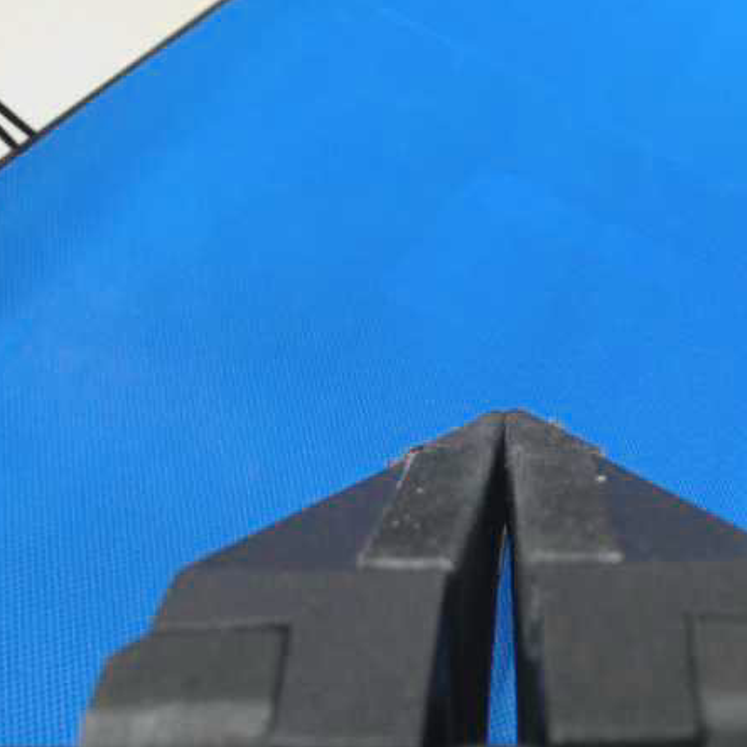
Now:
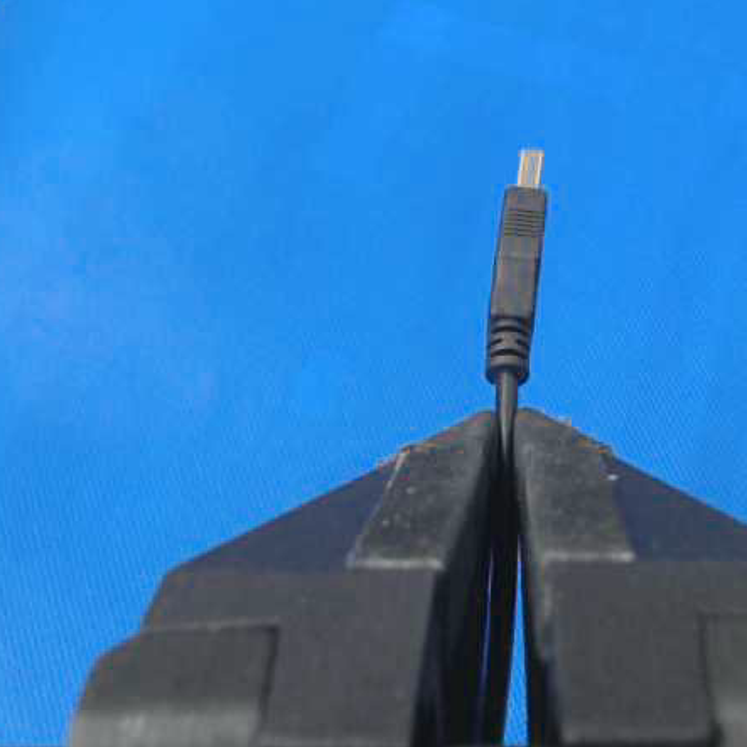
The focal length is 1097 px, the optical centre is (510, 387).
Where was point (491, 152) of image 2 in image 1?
[550, 309]
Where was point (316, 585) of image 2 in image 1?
on the gripper
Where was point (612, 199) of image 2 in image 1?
[658, 374]
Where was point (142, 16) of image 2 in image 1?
[242, 123]
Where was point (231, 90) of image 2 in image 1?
[315, 204]
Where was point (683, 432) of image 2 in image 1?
hidden
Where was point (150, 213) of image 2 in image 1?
[219, 295]
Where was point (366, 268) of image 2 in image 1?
[419, 388]
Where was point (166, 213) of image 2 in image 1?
[233, 298]
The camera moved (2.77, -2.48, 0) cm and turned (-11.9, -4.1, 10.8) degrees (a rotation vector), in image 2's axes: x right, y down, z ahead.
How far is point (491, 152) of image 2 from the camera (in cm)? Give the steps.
In image 1: (550, 309)
Lens distortion: small
Corrected for the turn = (550, 309) rotated by (11.9, 4.1, -10.8) degrees = (594, 59)
Disparity in x = 594 − 491 = 103 px
Pixels from centre = 594 − 510 = 84 px
Depth = (focal length × move right − pixels from centre × move ahead) / disparity = (1097 × 2.77 − 84 × 0) / 103 = (3038.69 − 0) / 103 = 3038.69 / 103 = 29.5 cm
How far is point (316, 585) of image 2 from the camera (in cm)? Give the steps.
In image 1: it moves with the camera, so can't triangulate
Depth ≈ 9.1 cm
